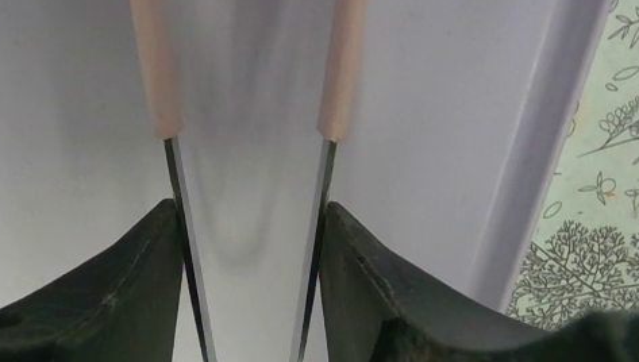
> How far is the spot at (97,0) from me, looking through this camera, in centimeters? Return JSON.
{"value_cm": 14.6}
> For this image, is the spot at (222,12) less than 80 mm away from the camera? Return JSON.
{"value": false}
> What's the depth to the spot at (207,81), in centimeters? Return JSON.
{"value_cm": 16.2}
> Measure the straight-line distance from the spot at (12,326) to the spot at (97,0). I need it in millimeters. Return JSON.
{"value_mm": 104}
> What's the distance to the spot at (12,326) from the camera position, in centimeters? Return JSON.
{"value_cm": 6.8}
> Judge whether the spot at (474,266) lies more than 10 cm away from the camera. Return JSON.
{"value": true}
